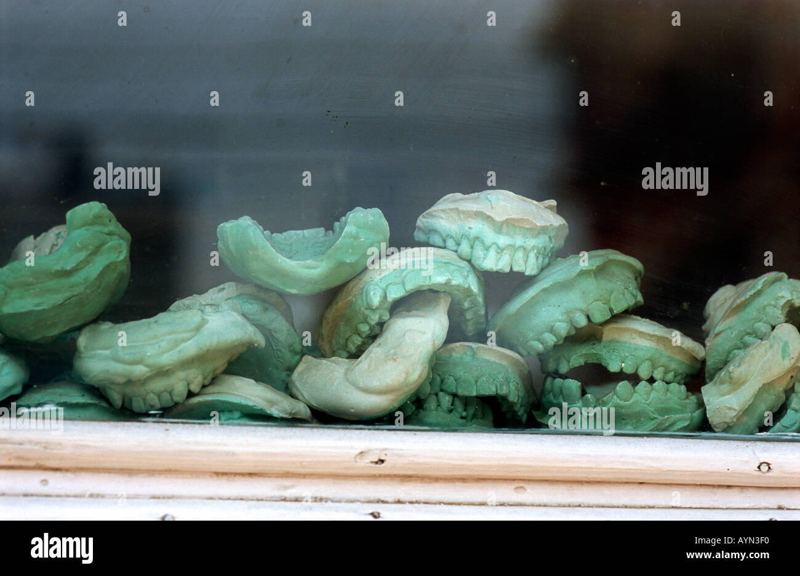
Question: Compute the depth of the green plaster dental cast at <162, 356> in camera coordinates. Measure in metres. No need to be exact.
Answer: Around 0.42 metres.

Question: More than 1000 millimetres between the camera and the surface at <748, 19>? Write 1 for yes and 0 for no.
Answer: 0

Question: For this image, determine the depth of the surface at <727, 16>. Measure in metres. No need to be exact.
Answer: Around 0.55 metres.

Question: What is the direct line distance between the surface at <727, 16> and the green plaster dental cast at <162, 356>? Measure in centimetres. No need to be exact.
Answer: Around 31 centimetres.

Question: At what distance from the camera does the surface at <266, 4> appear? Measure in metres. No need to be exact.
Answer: Around 0.53 metres.

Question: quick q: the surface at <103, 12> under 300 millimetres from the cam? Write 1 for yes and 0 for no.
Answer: 0

